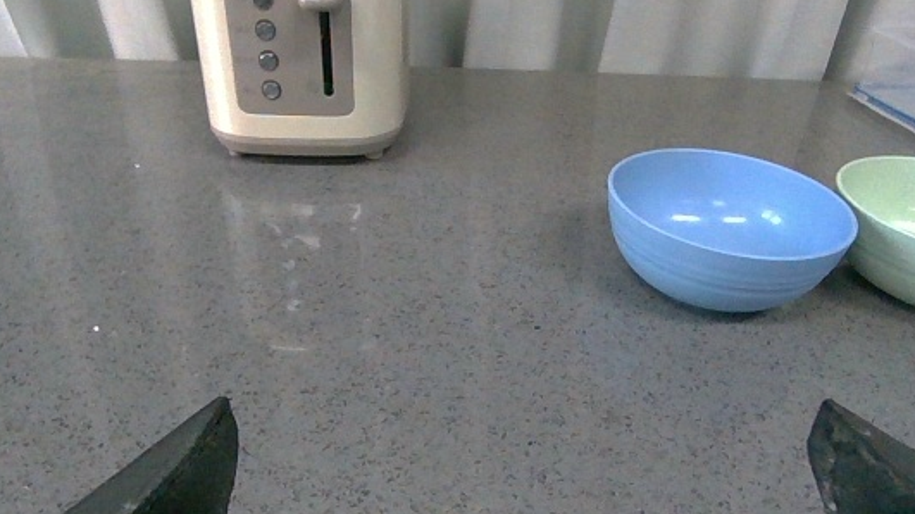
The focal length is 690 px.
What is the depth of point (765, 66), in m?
0.787
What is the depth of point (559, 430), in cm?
30.6
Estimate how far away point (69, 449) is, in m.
0.286
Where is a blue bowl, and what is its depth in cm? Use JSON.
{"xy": [729, 225], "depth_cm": 44.2}
